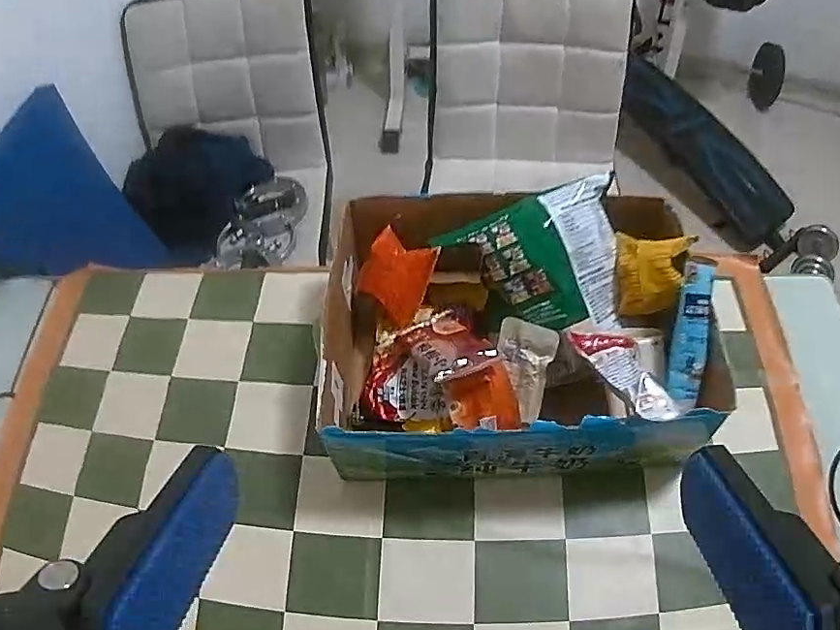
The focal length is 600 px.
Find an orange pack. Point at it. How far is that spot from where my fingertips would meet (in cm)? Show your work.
Where the fingertips would meet: pixel (456, 433), depth ≈ 13.1 cm
Orange pack: pixel (394, 272), depth ≈ 54.1 cm
Ahead = object depth - fingertip depth = 54.1 - 13.1 = 41.0 cm
Right of the fingertips ≈ -5.7 cm
Down from the fingertips ≈ -4.0 cm
Straight-line distance = sqrt(ahead^2 + right^2 + down^2) = sqrt(41.0^2 + (-5.7)^2 + (-4.0)^2) = 41.6 cm
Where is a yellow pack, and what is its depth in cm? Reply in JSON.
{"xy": [646, 267], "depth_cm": 51.6}
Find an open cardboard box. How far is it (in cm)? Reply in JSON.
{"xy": [510, 456], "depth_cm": 45.9}
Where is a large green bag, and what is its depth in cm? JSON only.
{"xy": [539, 254], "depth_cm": 51.4}
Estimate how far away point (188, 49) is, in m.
1.026
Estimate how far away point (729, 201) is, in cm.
163.7
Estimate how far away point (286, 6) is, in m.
0.996
